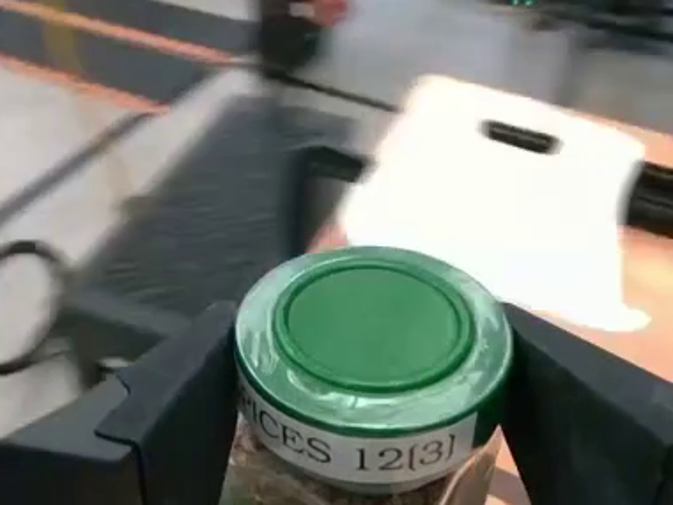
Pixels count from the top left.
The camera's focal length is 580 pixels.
Query: Any idea how wide the green-lidded jar near 372,348 is?
A: 0.4 cm
B: 1.8 cm
C: 3.8 cm
D: 0.9 cm
Result: C
Query: the depth at the green-lidded jar near 372,348?
A: 8.4 cm
B: 18.3 cm
Result: A
